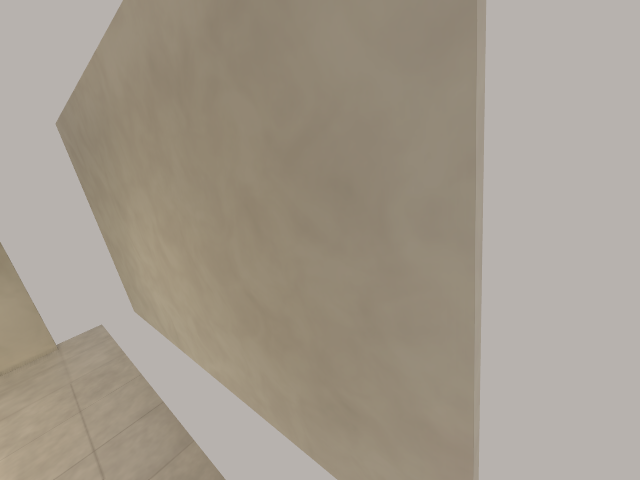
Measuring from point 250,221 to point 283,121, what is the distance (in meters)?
0.511

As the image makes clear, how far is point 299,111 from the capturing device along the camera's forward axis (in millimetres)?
887

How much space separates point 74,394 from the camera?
264.0 cm

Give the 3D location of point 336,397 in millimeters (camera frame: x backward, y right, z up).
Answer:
(-1306, 79, -756)

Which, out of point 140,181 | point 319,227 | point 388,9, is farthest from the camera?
point 140,181

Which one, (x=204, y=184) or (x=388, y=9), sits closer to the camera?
(x=388, y=9)

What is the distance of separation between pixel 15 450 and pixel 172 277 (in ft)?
5.759

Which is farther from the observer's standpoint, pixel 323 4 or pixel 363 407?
pixel 363 407

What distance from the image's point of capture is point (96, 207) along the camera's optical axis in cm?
343.7

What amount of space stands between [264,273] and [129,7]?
1.482 metres

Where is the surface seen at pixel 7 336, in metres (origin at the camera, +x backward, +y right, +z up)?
(-3.147, -3.615, -1.116)

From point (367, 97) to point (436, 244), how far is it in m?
0.436

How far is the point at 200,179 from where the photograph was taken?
1.462 meters

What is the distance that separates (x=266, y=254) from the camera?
1.289 meters

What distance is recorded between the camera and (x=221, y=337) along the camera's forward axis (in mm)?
2060

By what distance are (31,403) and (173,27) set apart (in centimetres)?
359.1

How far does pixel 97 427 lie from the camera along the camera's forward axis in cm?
222.5

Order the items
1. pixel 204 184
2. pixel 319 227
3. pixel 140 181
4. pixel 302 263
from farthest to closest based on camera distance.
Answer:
pixel 140 181 → pixel 204 184 → pixel 302 263 → pixel 319 227

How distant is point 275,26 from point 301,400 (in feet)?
5.671

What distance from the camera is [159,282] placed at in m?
2.682

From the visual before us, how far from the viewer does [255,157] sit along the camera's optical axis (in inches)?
43.56

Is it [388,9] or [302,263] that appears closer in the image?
[388,9]

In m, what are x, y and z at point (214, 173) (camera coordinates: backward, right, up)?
(-1.350, -0.524, 0.330)
